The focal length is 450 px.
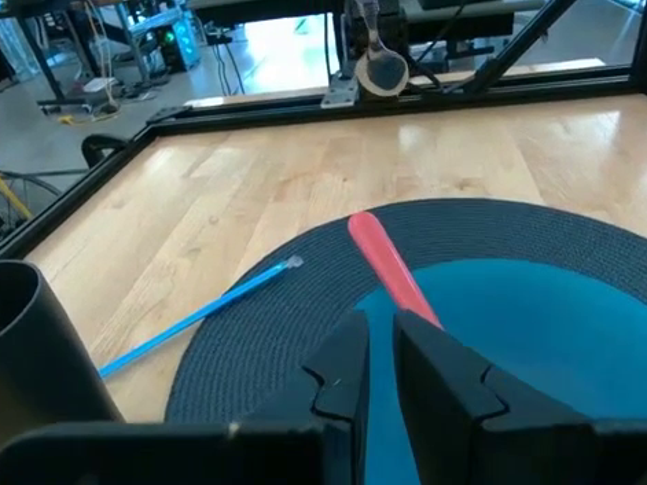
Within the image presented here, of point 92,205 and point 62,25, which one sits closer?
point 92,205

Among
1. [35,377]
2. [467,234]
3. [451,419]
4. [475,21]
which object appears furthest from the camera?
[475,21]

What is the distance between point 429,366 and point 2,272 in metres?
0.229

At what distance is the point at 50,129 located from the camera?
3912 millimetres

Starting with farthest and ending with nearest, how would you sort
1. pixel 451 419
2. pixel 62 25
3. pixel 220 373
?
pixel 62 25, pixel 220 373, pixel 451 419

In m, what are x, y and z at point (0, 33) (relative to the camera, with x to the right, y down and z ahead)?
(-3.539, -2.291, 4.945)

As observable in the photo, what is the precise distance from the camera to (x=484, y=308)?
263 millimetres

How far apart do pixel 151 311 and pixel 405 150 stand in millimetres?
345

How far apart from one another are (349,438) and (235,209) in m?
0.454

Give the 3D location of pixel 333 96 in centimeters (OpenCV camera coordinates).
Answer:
(1.5, -22.3, 68.3)

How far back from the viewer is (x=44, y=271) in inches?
17.87

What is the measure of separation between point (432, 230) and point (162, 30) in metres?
5.119

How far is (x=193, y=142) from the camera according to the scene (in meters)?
0.684

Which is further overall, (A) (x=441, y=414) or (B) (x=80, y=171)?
(B) (x=80, y=171)

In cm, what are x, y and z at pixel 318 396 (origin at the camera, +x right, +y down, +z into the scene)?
(-0.1, 2.2, 6.4)

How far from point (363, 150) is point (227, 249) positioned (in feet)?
0.762

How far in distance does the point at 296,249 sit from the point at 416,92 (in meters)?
0.372

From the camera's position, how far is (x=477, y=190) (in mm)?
446

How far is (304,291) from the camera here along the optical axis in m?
0.356

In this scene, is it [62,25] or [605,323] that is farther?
[62,25]

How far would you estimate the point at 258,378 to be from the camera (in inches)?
11.56

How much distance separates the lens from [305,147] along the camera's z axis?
603 mm

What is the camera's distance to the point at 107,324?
0.369m
